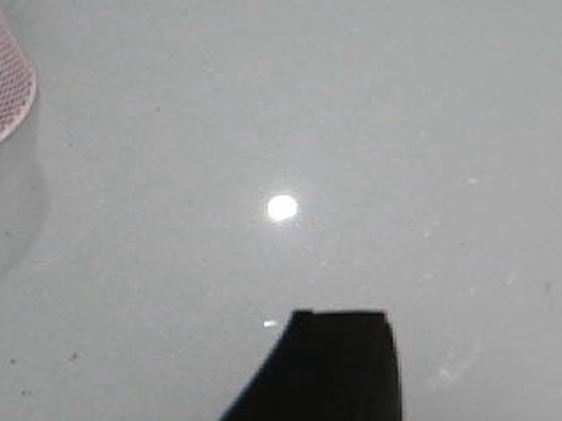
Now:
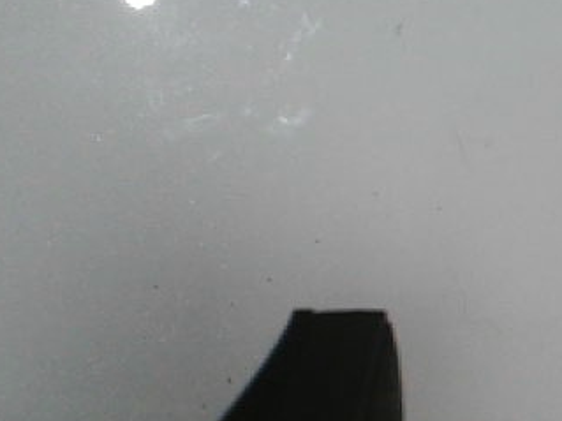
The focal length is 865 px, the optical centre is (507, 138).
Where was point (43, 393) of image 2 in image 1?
out of view
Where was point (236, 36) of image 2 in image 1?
[400, 289]
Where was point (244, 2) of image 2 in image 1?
[406, 256]
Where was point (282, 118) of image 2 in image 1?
[442, 369]
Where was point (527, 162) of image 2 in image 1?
out of view
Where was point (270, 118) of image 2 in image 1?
[431, 369]
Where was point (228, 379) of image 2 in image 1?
out of view
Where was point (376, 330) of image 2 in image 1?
on the gripper
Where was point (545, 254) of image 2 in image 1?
out of view
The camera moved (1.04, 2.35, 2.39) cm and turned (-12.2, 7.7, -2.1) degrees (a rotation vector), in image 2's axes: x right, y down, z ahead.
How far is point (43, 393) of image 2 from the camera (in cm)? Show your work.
Same point in image 1: out of view, so can't triangulate
Depth: about 28.6 cm
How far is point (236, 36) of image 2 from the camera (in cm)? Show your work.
Same point in image 1: (400, 289)
Lens distortion: small
With the camera's turn undone = (400, 289) rotated by (12.2, -7.7, 2.1) degrees = (279, 98)
Disparity in y = 98 - 36 = 62 px
Pixels from centre = 98 - 138 = -40 px
Depth = (focal length * move down - pixels from centre * move ahead) / disparity = (865 * 2.35 - (-40) * 2.39) / 62 = (2032.75 - (-95.6)) / 62 = 2128.35 / 62 = 34.3 cm
